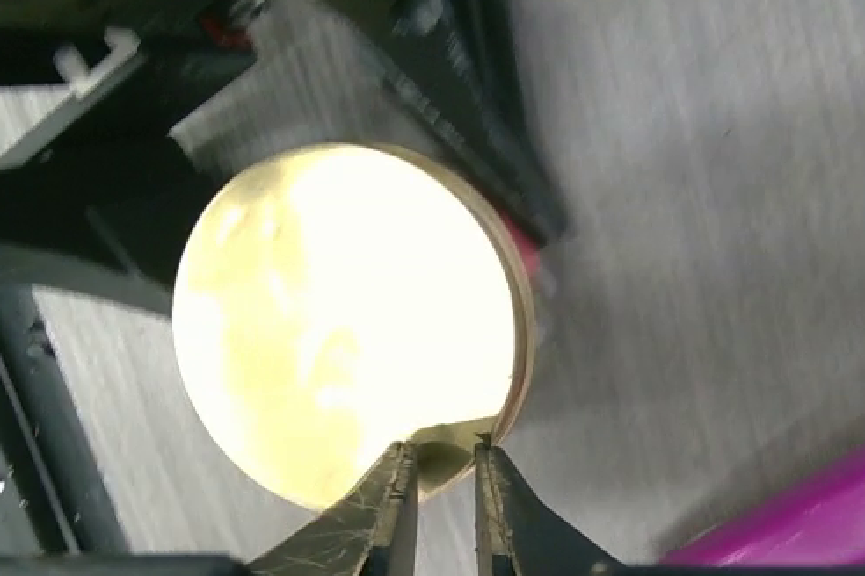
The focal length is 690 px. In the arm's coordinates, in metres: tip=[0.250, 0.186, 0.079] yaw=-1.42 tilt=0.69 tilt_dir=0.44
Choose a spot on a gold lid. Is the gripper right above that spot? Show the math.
Gold lid: pixel (356, 302)
Going straight down, the gripper lands at: (445, 463)
Offset right in the picture ≈ -0.020 m
Offset up in the picture ≈ 0.034 m
Picture right, in the arm's axes = (cos(yaw), sin(yaw)) = (cos(-1.42), sin(-1.42)) = (0.150, -0.989)
Picture up, in the arm's axes = (-sin(yaw), cos(yaw)) = (0.989, 0.150)
Move = offset right × picture right + offset up × picture up = -0.020 × (0.150, -0.989) + 0.034 × (0.989, 0.150) = (0.031, 0.025) m
New position = tip + move = (0.250, 0.186) + (0.031, 0.025) = (0.281, 0.211) m
Distance to move = √(0.031² + 0.025²) = 0.040 m
Lined up (within 0.02 m)? 0.040 ≥ 0.02, so no
